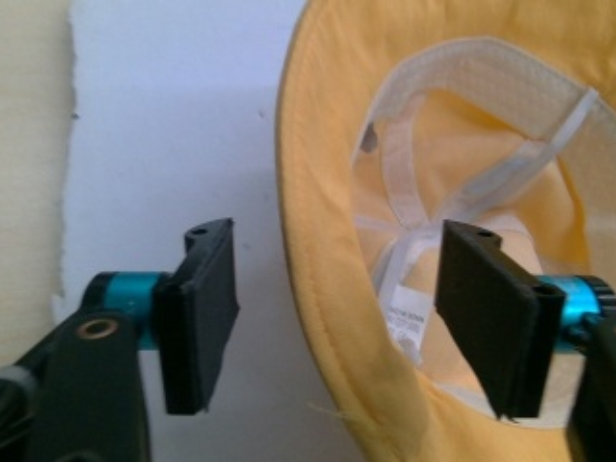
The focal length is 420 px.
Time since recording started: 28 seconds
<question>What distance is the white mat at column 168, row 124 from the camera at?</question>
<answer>The camera is 8.5 inches from the white mat at column 168, row 124.</answer>
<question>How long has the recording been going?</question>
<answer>28 seconds</answer>
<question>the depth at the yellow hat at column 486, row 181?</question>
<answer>Close to 8.2 inches.</answer>
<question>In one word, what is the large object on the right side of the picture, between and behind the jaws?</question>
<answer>Hat</answer>
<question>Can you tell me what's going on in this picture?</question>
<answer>A black gripper with teal parts is positioned over the brim of an upturned yellow fabric hat, which lies on a white surface.</answer>
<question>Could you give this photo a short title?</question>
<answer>Gripper reaching for a yellow hat</answer>
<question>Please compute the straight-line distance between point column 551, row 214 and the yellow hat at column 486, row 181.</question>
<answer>The distance is about 1.4 inches.</answer>
